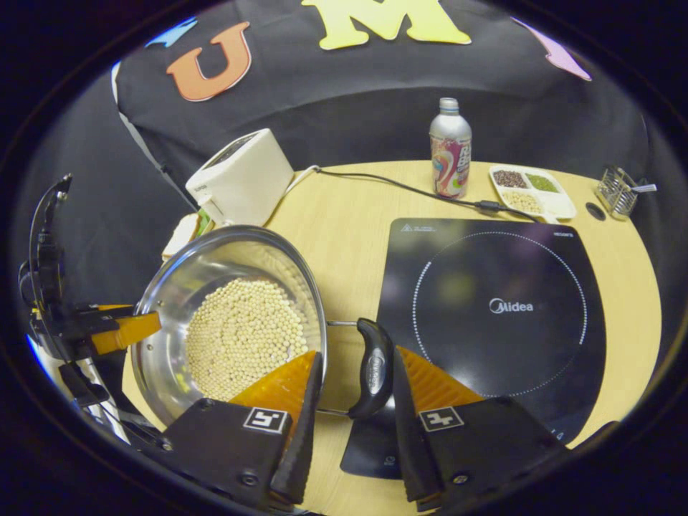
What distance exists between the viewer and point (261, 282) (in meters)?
0.24

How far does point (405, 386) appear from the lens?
0.312 ft

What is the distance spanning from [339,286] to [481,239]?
0.650ft

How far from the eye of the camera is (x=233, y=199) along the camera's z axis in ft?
1.20

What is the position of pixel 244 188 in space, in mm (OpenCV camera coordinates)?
(-176, -139, 364)

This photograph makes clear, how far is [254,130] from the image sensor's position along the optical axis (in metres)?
0.52

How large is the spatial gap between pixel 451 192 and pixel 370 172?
199mm

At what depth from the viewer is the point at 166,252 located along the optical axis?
1.498ft

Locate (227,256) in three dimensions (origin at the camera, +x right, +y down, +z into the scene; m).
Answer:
(-0.134, -0.002, 0.241)

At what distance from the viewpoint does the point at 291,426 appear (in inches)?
2.51

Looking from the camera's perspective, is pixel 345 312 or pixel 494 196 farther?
pixel 494 196

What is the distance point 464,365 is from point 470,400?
115 millimetres

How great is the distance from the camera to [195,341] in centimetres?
22.5

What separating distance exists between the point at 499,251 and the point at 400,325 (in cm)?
15.1

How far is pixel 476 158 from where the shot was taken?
0.47 metres

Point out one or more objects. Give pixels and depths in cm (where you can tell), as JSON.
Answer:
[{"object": "divided tray", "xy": [529, 190], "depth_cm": 30.5}, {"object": "drink bottle", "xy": [450, 147], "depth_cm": 27.4}, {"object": "black induction cooktop", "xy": [500, 308], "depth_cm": 18.4}, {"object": "black cable", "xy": [426, 193]}, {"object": "small wire rack", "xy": [616, 190]}]

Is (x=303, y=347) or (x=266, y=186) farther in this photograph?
(x=266, y=186)

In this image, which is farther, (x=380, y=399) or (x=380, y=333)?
(x=380, y=333)
